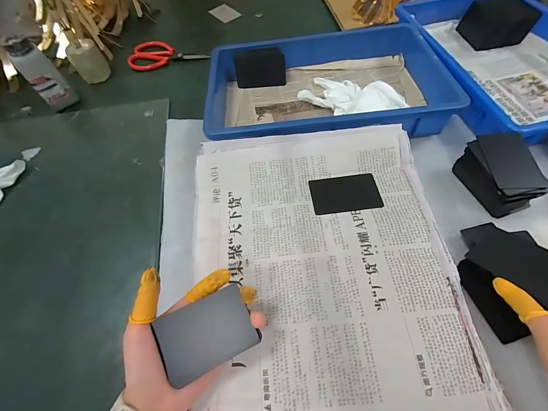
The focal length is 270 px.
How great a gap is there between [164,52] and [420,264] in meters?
0.635

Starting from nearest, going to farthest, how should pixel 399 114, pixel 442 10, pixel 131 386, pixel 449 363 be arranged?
pixel 131 386, pixel 449 363, pixel 399 114, pixel 442 10

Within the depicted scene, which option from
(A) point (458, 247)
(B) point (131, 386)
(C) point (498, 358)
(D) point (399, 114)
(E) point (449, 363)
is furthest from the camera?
(D) point (399, 114)

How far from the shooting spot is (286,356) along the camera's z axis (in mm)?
259

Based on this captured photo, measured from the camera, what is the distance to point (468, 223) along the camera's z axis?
358mm

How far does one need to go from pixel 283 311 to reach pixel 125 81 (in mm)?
552

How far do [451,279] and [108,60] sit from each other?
73.3 cm

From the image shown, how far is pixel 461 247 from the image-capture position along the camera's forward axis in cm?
34.0

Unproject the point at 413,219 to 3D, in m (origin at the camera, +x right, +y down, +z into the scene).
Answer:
(0.165, 0.016, 0.320)

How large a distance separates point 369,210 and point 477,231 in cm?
13.3

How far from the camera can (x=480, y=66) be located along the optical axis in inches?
19.88

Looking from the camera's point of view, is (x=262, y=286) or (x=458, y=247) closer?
(x=262, y=286)

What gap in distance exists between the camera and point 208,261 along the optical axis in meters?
0.316

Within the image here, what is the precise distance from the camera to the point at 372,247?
305 mm

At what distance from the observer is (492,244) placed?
1.017 ft

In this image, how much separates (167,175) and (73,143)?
0.213 meters

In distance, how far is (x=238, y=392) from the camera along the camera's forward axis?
0.252 meters

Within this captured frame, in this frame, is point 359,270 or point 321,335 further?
point 359,270

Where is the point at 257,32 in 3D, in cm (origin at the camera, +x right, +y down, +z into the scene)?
(-3.8, -39.3, 61.6)

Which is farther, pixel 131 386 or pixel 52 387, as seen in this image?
pixel 52 387

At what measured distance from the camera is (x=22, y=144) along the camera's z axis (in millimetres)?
505

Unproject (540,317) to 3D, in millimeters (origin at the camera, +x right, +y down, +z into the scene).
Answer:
(242, 102, 246)

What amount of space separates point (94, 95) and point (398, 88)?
577 millimetres
